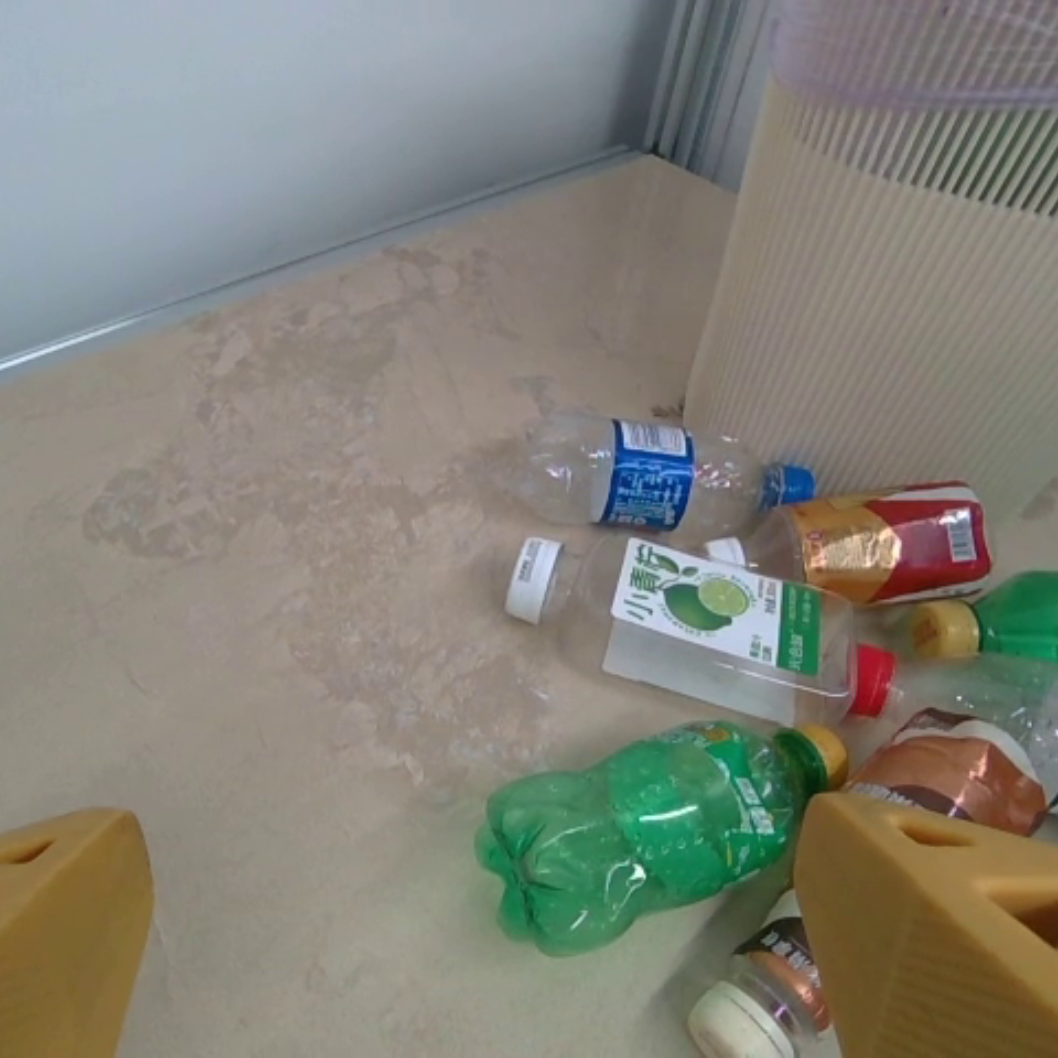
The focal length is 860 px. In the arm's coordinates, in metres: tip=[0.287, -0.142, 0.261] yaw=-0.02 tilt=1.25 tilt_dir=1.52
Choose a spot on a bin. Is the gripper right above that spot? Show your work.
Bin: pixel (909, 287)
Spot straight below the gripper: below the picture
Error right in the picture ≈ 0.215 m
Error up in the picture ≈ 0.319 m
Picture right, in the arm's axes = (cos(yaw), sin(yaw)) = (cos(-0.02), sin(-0.02)) = (1.000, -0.020)
Picture up, in the arm's axes = (-sin(yaw), cos(yaw)) = (0.020, 1.000)
Move = error right × picture right + error up × picture up = 0.215 × (1.000, -0.020) + 0.319 × (0.020, 1.000) = (0.221, 0.315) m
New position = tip + move = (0.287, -0.142) + (0.221, 0.315) = (0.508, 0.173) m
Distance to move = √(0.221² + 0.315²) = 0.385 m
Lined up (within 0.02 m)? 0.385 ≥ 0.02, so no
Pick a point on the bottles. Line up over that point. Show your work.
Bottles: pixel (644, 827)
Spot straight below the gripper: below the picture
Error right in the picture ≈ 0.078 m
Error up in the picture ≈ 0.098 m
Picture right, in the arm's axes = (cos(yaw), sin(yaw)) = (cos(-0.02), sin(-0.02)) = (1.000, -0.020)
Picture up, in the arm's axes = (-sin(yaw), cos(yaw)) = (0.020, 1.000)
Move = error right × picture right + error up × picture up = 0.078 × (1.000, -0.020) + 0.098 × (0.020, 1.000) = (0.080, 0.096) m
New position = tip + move = (0.287, -0.142) + (0.080, 0.096) = (0.367, -0.046) m
Distance to move = √(0.080² + 0.096²) = 0.125 m
Lined up to begin with (within 0.02 m)? 0.125 ≥ 0.02, so no
